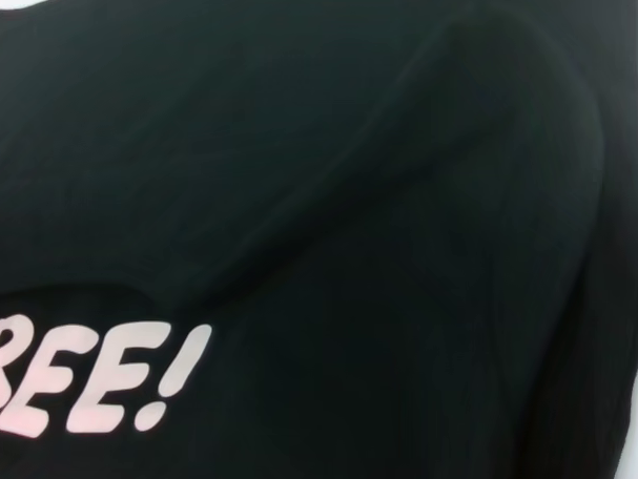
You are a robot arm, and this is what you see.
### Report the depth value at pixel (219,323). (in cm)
Approximately 28.1 centimeters.

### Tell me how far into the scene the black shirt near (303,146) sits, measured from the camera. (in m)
Approximately 0.327 meters.

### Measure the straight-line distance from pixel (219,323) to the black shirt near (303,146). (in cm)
Approximately 10.3 centimeters.

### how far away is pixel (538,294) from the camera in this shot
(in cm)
Approximately 23.3 centimeters.

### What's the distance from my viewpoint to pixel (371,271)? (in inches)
Approximately 10.5 inches.

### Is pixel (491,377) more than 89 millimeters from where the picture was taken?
Yes.

